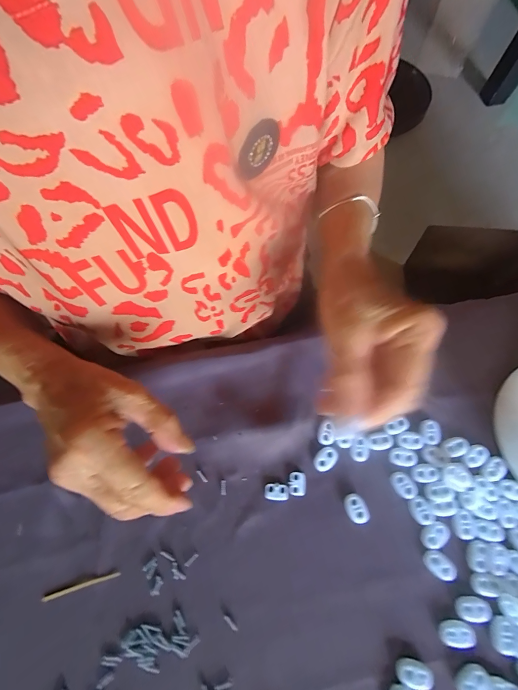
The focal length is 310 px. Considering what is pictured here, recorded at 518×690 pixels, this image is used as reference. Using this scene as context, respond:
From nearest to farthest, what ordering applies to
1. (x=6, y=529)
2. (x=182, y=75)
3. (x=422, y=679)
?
(x=182, y=75) < (x=422, y=679) < (x=6, y=529)

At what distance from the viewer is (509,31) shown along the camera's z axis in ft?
4.63

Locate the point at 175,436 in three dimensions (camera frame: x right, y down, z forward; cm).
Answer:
(-5.7, 6.2, 20.8)

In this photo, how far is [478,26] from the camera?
4.980ft

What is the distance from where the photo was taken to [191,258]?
22.3 centimetres

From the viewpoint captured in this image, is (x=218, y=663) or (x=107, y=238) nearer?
(x=107, y=238)

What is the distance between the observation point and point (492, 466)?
0.27 m

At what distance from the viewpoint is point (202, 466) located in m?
0.28

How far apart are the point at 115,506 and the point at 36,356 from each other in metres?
0.12

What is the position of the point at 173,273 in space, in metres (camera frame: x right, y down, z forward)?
(-0.064, -0.054, 0.230)

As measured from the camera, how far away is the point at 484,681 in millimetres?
217

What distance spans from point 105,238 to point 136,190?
0.04 m

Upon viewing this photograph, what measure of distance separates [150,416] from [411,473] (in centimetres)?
22.5

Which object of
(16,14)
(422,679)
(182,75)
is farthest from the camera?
(422,679)

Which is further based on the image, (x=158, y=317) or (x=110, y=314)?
(x=158, y=317)

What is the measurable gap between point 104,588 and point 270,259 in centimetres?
29.7

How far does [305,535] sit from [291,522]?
1.5cm

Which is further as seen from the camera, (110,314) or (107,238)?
(110,314)

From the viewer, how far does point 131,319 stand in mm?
258

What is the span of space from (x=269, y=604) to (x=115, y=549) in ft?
0.43

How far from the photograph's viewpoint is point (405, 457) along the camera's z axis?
271 millimetres

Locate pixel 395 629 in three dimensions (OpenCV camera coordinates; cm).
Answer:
(10.4, 21.8, 23.4)

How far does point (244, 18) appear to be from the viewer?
14.8cm
